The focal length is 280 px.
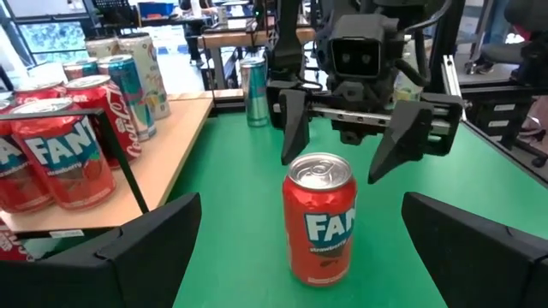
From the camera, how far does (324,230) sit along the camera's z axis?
23.7 centimetres

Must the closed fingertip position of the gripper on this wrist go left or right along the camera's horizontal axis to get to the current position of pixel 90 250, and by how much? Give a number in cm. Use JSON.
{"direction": "left", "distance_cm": 5.2}

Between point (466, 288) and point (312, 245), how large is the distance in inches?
7.00

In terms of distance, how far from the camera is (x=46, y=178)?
0.299 m

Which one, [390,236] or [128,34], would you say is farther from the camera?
[128,34]

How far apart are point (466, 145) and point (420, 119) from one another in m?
0.354

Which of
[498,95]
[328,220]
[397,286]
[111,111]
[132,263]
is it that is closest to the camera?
[132,263]

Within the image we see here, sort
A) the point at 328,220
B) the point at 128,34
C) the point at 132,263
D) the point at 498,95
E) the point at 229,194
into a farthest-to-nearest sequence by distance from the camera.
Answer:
1. the point at 498,95
2. the point at 128,34
3. the point at 229,194
4. the point at 328,220
5. the point at 132,263

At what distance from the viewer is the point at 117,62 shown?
41.3 cm

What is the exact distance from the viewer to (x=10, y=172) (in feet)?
0.981

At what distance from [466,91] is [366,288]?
26.04 inches

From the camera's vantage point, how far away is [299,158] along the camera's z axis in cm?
26.8

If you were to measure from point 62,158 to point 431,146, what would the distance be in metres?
0.376

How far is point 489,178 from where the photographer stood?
16.58 inches

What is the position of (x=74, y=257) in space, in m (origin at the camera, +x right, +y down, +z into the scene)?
(-0.043, 0.022, 0.058)

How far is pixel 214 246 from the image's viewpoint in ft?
1.104

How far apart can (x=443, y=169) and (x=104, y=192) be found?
0.495 meters

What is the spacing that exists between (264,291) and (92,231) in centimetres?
20.4

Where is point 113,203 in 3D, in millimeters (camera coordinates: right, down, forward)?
(-201, 58, 338)

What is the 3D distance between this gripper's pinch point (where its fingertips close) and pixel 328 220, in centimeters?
13.1

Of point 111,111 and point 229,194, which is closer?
point 111,111

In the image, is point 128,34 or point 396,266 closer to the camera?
point 396,266

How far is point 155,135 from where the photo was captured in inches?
19.72

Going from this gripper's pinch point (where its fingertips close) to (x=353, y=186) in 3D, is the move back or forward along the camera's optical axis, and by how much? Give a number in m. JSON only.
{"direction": "forward", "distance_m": 0.130}

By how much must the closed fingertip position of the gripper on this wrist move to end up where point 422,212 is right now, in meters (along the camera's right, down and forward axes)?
(0.040, 0.000, -0.015)

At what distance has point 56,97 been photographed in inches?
13.91

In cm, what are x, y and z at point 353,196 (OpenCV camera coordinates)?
(6.5, 3.4, 23.6)
